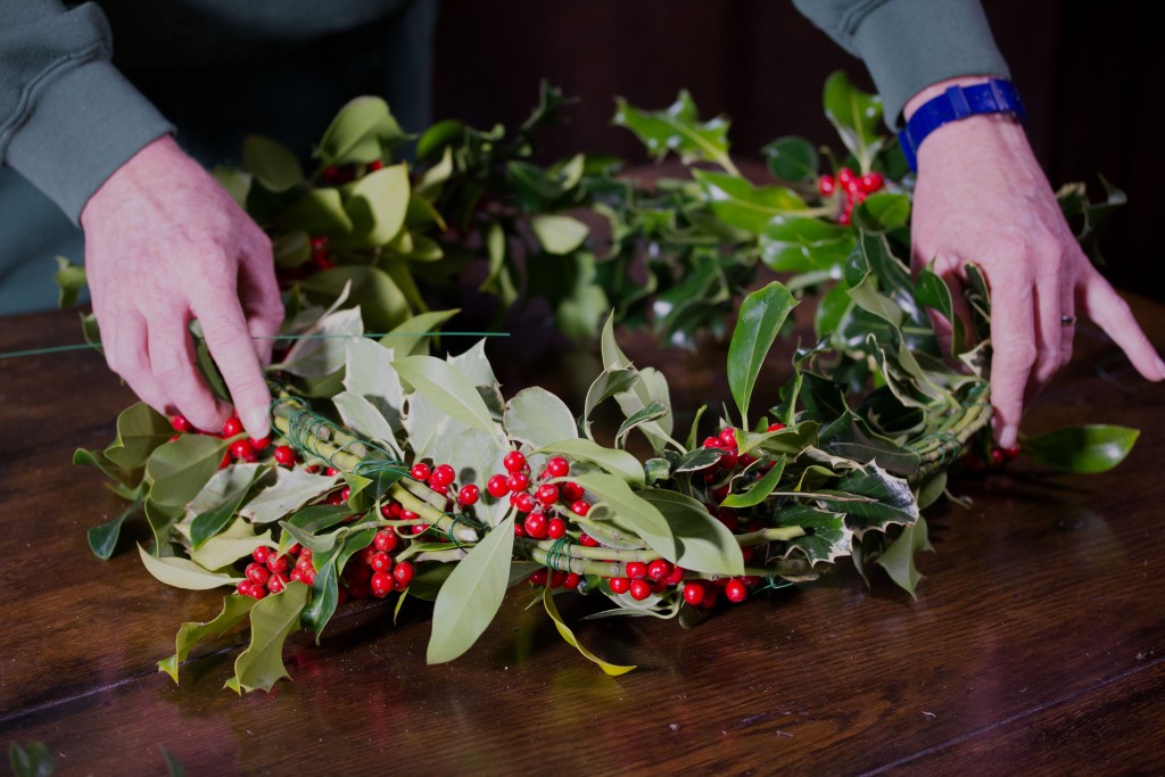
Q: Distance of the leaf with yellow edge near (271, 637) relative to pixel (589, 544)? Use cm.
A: About 14.2cm
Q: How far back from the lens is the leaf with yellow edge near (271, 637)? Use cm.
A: About 76.5cm
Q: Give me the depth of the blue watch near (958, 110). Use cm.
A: About 96.2cm
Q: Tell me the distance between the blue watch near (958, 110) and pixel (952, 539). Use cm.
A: About 23.8cm
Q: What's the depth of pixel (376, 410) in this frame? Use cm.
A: About 84.2cm
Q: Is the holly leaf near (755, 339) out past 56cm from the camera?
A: Yes
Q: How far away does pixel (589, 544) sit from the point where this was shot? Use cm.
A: About 78.5cm
